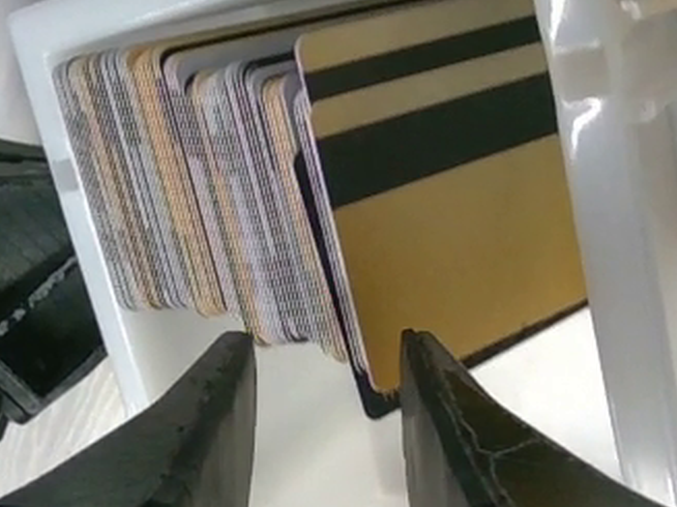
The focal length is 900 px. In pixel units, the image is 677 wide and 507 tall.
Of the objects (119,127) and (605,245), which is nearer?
(605,245)

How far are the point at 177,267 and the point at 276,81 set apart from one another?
0.048m

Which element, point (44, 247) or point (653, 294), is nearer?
point (653, 294)

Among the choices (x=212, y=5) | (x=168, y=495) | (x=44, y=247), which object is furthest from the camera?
(x=44, y=247)

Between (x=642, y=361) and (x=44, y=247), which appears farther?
(x=44, y=247)

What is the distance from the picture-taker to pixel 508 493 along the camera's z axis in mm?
82

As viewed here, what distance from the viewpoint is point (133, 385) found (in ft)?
0.651

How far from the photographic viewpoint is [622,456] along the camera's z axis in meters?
0.151

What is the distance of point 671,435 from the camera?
14.6cm

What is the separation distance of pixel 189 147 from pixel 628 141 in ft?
0.268

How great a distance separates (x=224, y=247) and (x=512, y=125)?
0.198 ft

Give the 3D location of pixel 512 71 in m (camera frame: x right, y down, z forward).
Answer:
(0.034, -0.035, 0.173)

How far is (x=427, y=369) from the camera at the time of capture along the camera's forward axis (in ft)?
0.409

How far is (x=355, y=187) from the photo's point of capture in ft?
0.512

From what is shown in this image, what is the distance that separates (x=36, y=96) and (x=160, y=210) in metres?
0.039

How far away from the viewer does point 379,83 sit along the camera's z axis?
159 millimetres

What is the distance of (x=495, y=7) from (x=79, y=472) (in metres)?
0.124

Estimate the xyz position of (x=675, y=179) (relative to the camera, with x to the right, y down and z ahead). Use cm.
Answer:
(7.7, -1.7, 20.4)

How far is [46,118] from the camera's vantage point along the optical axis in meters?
0.192

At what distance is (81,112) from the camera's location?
18.4cm

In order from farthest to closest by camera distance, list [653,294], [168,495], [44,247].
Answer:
1. [44,247]
2. [653,294]
3. [168,495]

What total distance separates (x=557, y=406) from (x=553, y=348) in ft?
0.056

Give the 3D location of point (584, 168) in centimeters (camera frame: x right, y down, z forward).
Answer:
(3.8, -1.3, 13.8)
